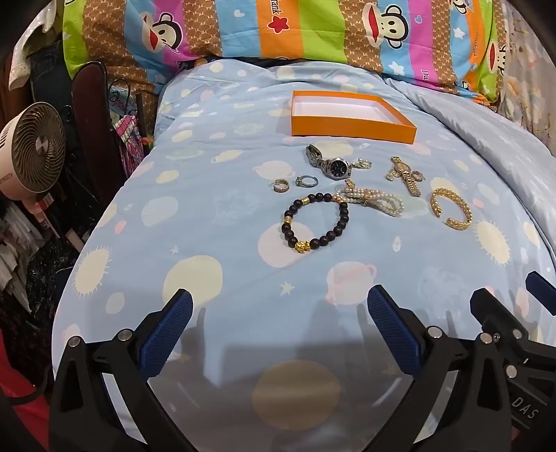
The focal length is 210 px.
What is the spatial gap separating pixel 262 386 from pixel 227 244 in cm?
11.6

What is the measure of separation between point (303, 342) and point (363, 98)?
1.657 ft

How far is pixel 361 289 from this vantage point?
14.0 cm

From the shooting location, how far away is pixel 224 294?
0.484ft

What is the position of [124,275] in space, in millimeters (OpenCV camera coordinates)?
(-146, 47, 162)

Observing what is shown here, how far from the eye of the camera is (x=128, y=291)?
0.150 metres

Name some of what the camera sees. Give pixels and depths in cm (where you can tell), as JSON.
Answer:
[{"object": "small fan", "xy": [33, 149]}, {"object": "pearl bracelet", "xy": [374, 201]}, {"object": "black bead bracelet", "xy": [314, 220]}, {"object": "gold cuff", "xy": [451, 208], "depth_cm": 18.6}, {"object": "gold watch", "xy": [406, 175], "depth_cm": 22.4}, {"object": "striped cartoon-monkey pillow", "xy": [278, 27]}]

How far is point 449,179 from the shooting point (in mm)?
220

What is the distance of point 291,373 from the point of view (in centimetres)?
10.8

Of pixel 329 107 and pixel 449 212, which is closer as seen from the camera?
pixel 449 212

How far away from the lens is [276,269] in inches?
6.26

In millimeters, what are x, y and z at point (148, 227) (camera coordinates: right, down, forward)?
(-139, 2, 201)

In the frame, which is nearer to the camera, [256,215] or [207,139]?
[256,215]

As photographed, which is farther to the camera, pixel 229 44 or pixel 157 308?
pixel 229 44

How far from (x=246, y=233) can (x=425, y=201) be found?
0.193 m

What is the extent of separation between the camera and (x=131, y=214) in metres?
0.220

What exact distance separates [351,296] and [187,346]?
0.119 meters

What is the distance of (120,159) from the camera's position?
0.478 metres
